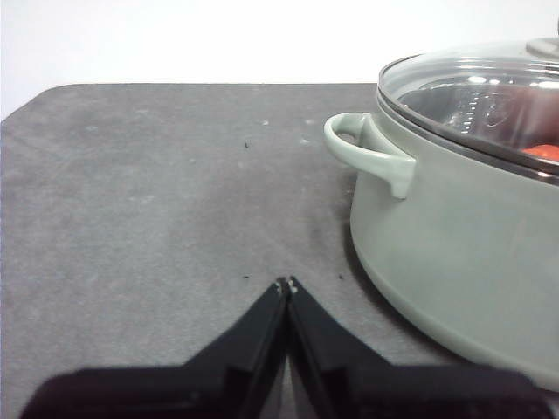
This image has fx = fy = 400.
The horizontal and vertical correction to target the lid located at (476,97) is 159 mm right and 43 mm up.
The forward distance from the fingertips along the gripper's axis to the lid located at (476,97) is 230 mm.
From the fingertips, the distance to the steamer located at (463,253) comes to 118 mm.
